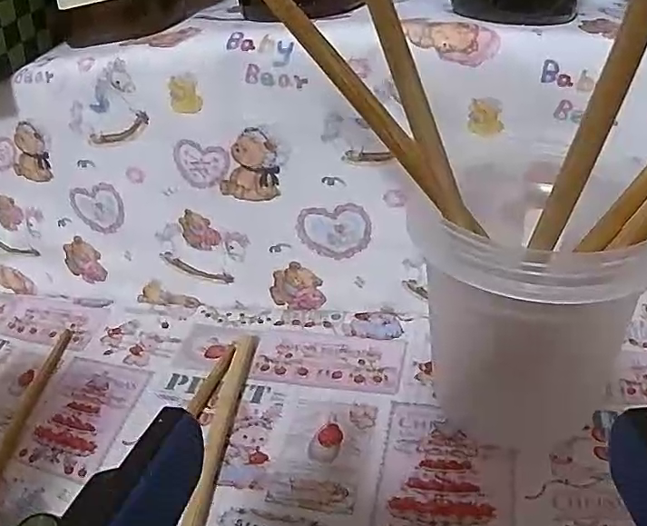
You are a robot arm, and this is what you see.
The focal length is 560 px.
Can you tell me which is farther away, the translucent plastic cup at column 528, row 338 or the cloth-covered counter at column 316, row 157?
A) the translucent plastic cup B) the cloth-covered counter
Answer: B
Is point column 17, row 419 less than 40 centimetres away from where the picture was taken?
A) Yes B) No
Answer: A
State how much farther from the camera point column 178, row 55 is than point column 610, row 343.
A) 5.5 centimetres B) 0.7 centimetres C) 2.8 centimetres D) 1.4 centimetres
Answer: A
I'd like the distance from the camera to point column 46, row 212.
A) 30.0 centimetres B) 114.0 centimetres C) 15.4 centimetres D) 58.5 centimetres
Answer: A
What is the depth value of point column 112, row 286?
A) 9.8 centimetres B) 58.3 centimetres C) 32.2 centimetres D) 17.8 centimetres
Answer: C
